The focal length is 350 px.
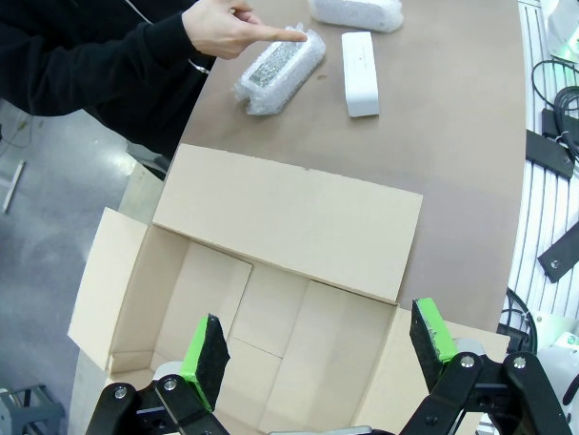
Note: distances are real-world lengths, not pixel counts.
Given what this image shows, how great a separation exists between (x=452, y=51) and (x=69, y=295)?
2.262m

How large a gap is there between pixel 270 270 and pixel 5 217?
119.13 inches

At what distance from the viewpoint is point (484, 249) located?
1.404 feet

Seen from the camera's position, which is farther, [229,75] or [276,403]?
[229,75]

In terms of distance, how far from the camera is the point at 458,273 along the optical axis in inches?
17.04

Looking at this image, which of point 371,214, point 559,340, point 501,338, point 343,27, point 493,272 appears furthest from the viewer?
point 343,27

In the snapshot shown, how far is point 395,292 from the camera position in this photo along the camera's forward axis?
35.1cm

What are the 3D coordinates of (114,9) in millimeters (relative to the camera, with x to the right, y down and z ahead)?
(-319, -377, 488)

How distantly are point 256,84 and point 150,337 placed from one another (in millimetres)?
455

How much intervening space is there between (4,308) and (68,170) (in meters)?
1.283

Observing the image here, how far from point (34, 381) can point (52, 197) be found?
134.0cm

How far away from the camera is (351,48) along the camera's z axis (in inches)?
19.17

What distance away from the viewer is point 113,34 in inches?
20.27

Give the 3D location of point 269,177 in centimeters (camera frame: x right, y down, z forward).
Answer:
(-2.4, -4.9, 42.4)

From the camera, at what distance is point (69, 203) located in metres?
2.016

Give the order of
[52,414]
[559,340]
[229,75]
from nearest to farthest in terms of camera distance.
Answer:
[559,340] → [229,75] → [52,414]

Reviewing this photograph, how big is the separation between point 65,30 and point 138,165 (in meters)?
1.525

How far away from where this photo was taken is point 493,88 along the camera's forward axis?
47.3 cm

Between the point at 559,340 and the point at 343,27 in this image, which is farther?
the point at 343,27

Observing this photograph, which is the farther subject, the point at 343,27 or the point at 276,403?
the point at 343,27

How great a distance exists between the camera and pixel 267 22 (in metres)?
0.648

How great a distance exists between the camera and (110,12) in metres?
0.487

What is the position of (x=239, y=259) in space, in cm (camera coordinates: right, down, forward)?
(-7.7, 6.5, 52.3)
